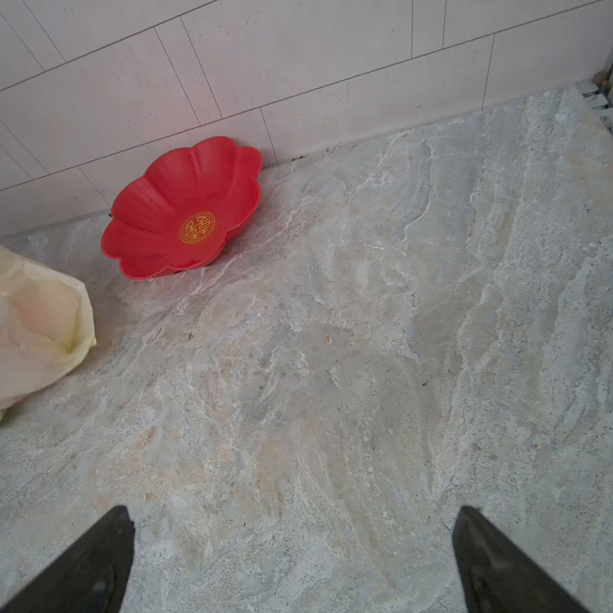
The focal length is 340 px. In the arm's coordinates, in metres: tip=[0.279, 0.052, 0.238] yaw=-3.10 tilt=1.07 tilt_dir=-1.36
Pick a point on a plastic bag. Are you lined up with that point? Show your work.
Plastic bag: at (6, 339)
Where the gripper would land if lowered vertically: (371, 551)
Gap right in the image ≈ -0.372 m
Gap up in the image ≈ 0.185 m
Image right, in the arm's axes = (cos(yaw), sin(yaw)) = (cos(-3.10), sin(-3.10)) = (-0.999, -0.042)
Image up, in the arm's axes = (-sin(yaw), cos(yaw)) = (0.042, -0.999)
Move = gap right × image right + gap up × image up = -0.372 × (-0.999, -0.042) + 0.185 × (0.042, -0.999) = (0.379, -0.169) m
Goal = tip + move = (0.279, 0.052) + (0.379, -0.169) = (0.658, -0.117) m
Distance to move = √(0.379² + (-0.169)²) = 0.415 m
Lined up (within 0.02 m)? 0.415 ≥ 0.02, so no
